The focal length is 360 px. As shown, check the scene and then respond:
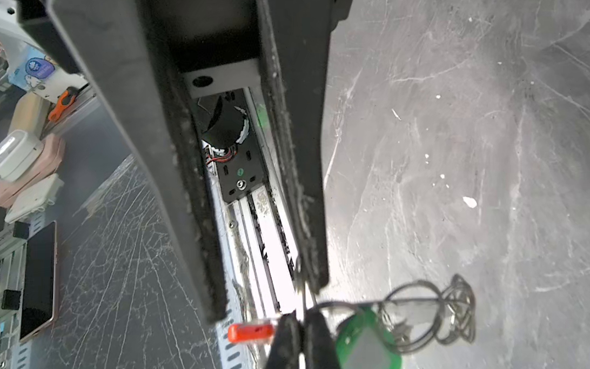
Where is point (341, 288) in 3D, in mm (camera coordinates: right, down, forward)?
(50, 100, 409)

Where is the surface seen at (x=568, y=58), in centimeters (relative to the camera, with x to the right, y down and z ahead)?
(28.3, -12.3, 35.7)

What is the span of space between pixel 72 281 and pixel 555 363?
63.2cm

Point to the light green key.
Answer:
(369,362)

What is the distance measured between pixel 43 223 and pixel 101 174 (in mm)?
145

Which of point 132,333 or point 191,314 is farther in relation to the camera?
point 132,333

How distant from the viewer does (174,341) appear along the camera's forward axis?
48.5 cm

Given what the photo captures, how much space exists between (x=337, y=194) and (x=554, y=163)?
219mm

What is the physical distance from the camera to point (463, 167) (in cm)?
38.0

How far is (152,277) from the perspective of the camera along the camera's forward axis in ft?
1.748

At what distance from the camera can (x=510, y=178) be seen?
35.7 cm

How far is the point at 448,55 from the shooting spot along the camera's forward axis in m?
0.419

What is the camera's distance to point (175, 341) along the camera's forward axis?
484 mm

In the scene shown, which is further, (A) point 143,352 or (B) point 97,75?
(A) point 143,352

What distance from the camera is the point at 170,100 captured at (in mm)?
84

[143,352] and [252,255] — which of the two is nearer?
[252,255]

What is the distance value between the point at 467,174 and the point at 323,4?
13.34 inches

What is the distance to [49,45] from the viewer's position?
10.3 cm
